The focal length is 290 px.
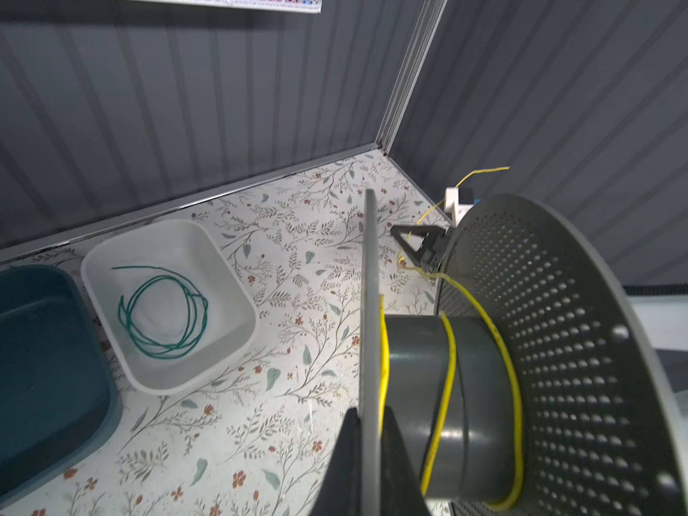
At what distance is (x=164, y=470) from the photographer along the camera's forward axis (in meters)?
0.378

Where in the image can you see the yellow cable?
[452, 357]

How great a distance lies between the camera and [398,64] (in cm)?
72.6

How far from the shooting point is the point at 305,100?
0.639m

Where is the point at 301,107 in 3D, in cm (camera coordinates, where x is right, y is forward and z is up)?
(-8.9, 64.6, 30.8)

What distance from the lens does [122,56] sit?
413mm

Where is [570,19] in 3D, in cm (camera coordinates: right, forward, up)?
(39.6, 47.3, 38.9)

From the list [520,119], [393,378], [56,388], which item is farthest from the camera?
[520,119]

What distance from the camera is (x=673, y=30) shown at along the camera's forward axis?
38.8 cm

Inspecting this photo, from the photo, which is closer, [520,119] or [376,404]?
[376,404]

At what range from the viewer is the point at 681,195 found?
44.0 centimetres

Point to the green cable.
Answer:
(162, 312)

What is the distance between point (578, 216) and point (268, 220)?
650 mm

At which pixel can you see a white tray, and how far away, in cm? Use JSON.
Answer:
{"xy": [233, 290], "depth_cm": 48.8}

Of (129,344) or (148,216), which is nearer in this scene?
(129,344)

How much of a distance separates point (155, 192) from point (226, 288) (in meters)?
0.246

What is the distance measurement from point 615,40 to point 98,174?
86.8cm

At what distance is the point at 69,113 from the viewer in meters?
0.425

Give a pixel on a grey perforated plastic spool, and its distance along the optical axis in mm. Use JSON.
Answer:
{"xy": [580, 357], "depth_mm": 80}

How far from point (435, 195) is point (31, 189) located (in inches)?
32.51

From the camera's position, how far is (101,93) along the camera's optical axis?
430 millimetres
